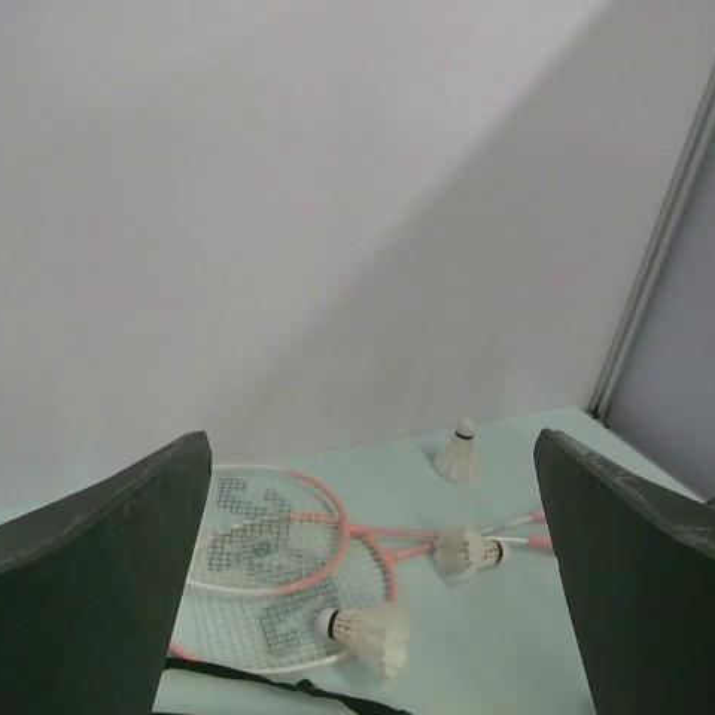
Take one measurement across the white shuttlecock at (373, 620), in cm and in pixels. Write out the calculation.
True size ~ 5.4 cm
Opposite edges: (352, 651), (387, 603)
Apparent size = sqrt((387 - 352)**2 + (651 - 603)**2) = 59 px
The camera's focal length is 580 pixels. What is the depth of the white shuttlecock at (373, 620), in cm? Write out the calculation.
Depth = focal length * true size / apparent size = 580 * 5.4 / 59 = 53.1 cm
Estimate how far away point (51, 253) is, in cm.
53.8
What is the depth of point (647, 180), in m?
0.871
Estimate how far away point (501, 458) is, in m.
0.870
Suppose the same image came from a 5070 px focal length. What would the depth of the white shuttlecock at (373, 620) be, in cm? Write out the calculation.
Depth = focal length * true size / apparent size = 5070 * 5.4 / 59 = 464.0 cm
